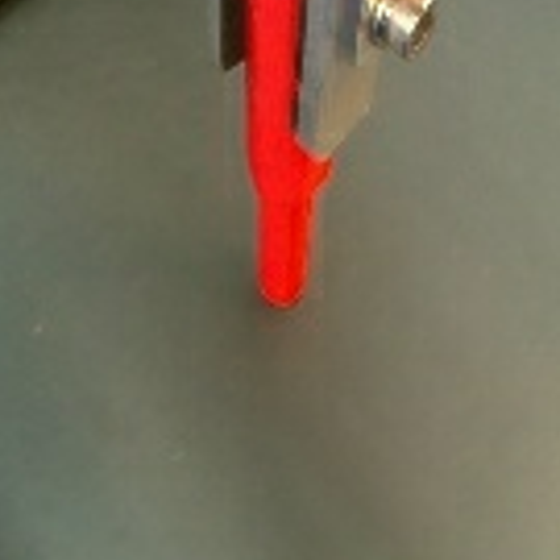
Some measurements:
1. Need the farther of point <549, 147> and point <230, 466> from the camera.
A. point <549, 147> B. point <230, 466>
A.
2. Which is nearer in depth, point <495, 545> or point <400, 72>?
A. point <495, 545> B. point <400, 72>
A.
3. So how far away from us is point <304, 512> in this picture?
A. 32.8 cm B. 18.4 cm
B.
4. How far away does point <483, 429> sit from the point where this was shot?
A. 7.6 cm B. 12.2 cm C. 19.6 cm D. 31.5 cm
C.
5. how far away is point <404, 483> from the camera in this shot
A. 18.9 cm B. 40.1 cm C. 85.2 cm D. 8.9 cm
A.
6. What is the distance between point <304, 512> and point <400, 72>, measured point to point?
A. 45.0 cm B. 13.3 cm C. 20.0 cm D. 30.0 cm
B.
